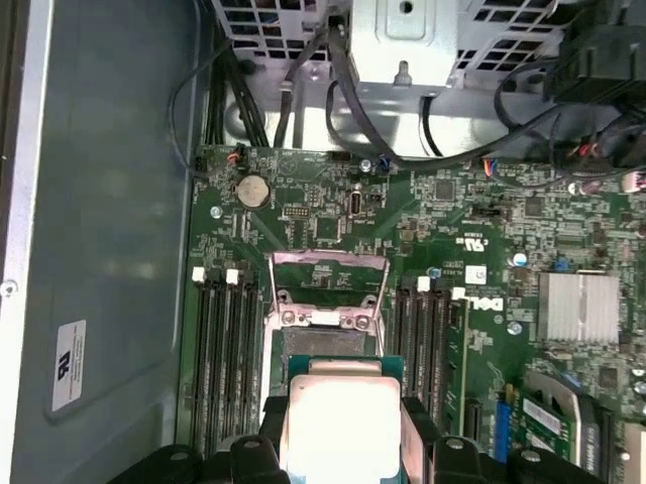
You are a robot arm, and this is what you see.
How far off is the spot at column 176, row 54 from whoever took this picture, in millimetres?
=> 225 millimetres
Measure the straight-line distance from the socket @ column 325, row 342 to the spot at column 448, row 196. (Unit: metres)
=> 0.122 metres
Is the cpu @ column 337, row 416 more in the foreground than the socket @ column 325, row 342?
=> Yes
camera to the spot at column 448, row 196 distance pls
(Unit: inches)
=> 10.1 inches
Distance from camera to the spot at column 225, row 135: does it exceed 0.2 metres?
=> Yes
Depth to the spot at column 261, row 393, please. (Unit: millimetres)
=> 251 millimetres
